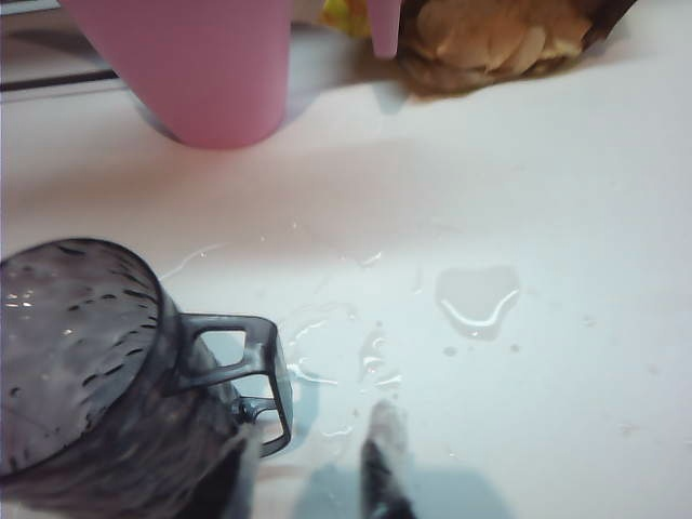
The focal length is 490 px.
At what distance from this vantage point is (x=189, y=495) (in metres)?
0.18

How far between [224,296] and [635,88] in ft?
0.94

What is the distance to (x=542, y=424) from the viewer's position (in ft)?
0.67

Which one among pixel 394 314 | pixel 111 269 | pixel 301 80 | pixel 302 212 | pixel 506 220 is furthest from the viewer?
pixel 301 80

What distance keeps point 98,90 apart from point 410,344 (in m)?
0.33

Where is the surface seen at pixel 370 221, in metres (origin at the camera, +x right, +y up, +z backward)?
(0.010, 0.021, -0.278)

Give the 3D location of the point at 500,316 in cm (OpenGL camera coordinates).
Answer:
(7.0, -2.8, -23.4)

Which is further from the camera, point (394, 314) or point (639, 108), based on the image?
point (639, 108)

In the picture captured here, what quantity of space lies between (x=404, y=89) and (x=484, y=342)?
198 millimetres

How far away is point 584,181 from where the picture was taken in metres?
0.28

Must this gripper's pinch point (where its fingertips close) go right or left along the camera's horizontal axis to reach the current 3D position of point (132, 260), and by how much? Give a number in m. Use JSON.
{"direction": "left", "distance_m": 0.062}

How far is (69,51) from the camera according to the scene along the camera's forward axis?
43.7 cm

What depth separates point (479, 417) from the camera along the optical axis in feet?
0.68

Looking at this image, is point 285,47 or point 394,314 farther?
point 285,47

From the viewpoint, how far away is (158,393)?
0.449 feet

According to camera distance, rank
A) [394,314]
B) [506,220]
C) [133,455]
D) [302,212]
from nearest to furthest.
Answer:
1. [133,455]
2. [394,314]
3. [506,220]
4. [302,212]

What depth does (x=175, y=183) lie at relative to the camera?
12.50 inches

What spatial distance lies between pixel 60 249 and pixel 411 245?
0.16 metres

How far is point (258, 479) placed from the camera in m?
0.20

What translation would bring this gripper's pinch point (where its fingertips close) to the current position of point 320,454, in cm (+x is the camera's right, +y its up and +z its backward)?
(-0.4, -4.5, -11.1)

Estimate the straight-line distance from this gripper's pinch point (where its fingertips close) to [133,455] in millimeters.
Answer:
72

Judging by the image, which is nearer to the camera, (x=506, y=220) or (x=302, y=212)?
(x=506, y=220)

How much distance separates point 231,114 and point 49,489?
0.23 metres

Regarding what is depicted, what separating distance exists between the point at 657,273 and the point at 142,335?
0.24 meters

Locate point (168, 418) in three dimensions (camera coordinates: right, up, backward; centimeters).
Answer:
(-5.4, -4.8, -14.6)

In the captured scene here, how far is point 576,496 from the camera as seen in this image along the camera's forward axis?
0.613ft

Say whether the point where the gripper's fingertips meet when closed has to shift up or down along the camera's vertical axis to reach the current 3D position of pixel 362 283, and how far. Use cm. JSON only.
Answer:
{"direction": "up", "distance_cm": 2.4}
